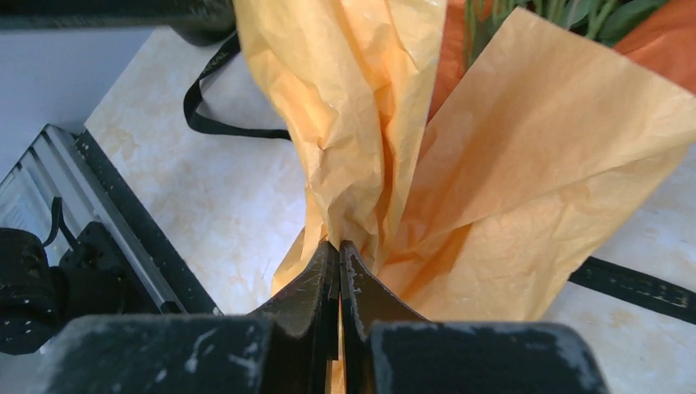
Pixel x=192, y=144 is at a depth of 39.2 cm.
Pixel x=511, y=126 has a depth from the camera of 20.3 cm.
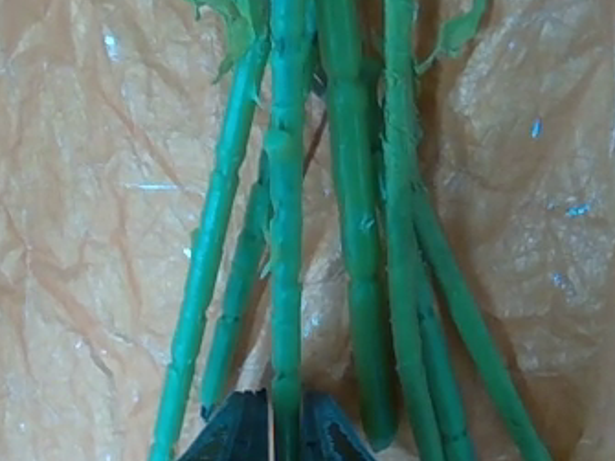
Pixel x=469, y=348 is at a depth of 13.1 cm.
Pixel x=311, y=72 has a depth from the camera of 12.8 cm.
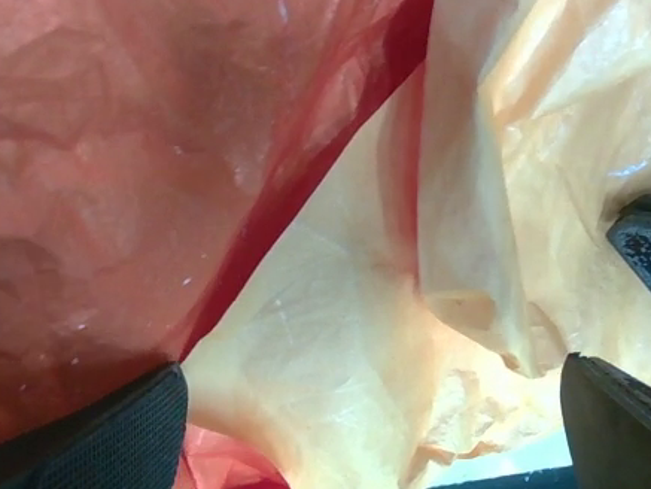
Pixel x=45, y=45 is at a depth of 11.7 cm.
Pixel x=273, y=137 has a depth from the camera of 14.1 cm.
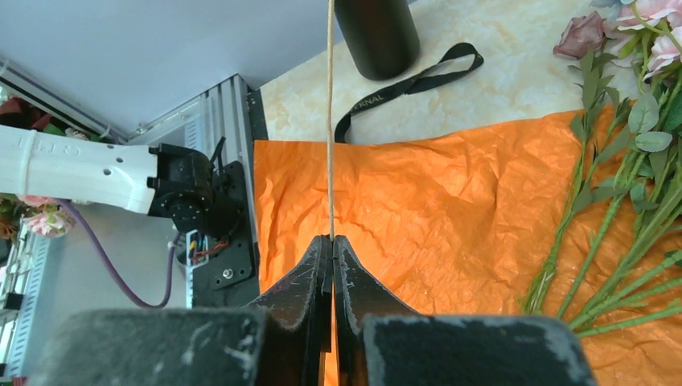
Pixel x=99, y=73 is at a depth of 60.2 cm.
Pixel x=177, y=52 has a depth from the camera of 60.8 cm.
